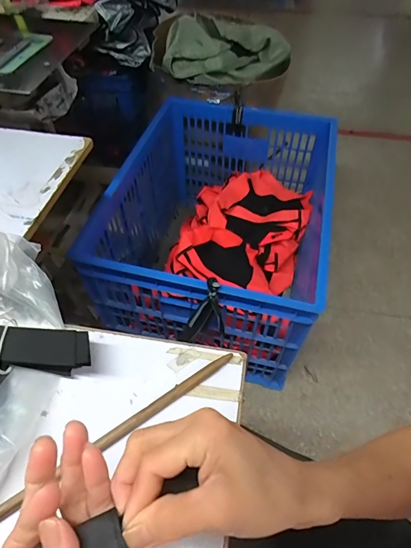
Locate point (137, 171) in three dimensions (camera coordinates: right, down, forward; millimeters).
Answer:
(-213, -322, 1153)

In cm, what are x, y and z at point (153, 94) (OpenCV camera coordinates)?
(-20.3, -70.0, 143.3)

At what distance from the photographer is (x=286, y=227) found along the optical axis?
4.193ft

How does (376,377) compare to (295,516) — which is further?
(376,377)

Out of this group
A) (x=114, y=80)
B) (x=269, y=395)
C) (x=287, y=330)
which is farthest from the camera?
(x=114, y=80)

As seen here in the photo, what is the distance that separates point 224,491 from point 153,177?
1.203 metres

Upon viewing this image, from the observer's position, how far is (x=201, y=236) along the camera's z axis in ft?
4.089

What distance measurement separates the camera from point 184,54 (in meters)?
1.291

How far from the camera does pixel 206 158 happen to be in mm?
1473

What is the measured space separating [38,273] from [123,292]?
54.0 cm

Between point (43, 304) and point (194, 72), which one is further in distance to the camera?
point (194, 72)

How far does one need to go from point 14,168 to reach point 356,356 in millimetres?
1144

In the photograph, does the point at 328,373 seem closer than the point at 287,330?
No

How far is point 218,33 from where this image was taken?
1.367 m

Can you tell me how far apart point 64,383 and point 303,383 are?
0.933 metres

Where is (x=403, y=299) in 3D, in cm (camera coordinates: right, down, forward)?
(73.3, 9.5, 136.2)

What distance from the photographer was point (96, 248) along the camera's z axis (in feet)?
3.284

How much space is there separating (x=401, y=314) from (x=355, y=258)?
0.872ft

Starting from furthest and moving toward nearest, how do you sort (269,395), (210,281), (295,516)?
1. (269,395)
2. (210,281)
3. (295,516)

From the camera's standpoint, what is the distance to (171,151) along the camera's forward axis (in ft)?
4.670

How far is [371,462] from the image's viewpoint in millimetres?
272

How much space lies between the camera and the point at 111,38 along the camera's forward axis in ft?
4.142

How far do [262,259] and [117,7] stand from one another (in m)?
0.964
